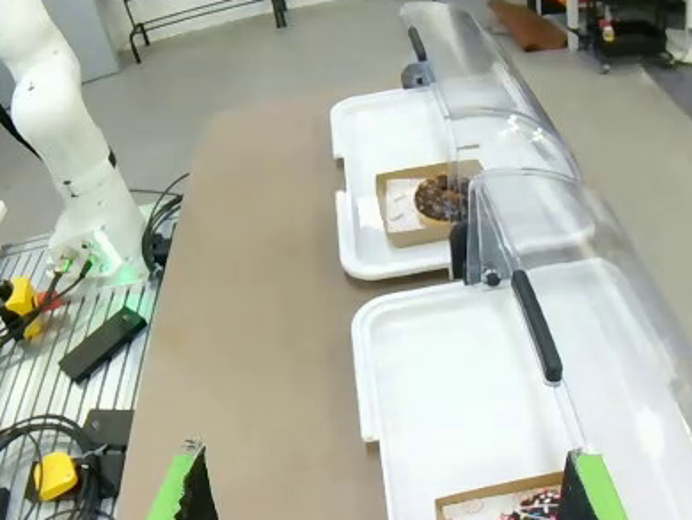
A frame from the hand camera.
Tell me the distance between the surface at column 304, row 39 and the surface at column 249, row 442. Measure in meters.
3.491 m.
Tell me the distance between the surface at column 669, row 364 and the surface at column 685, row 393. Measure in meters.
0.036 m.
Tell me the distance between the surface at column 391, row 25 and the surface at column 332, row 18. Measure in meters.
0.472 m.
Of the surface at column 249, row 442 and the surface at column 332, row 18, which sits deeper in the scene?
The surface at column 332, row 18.
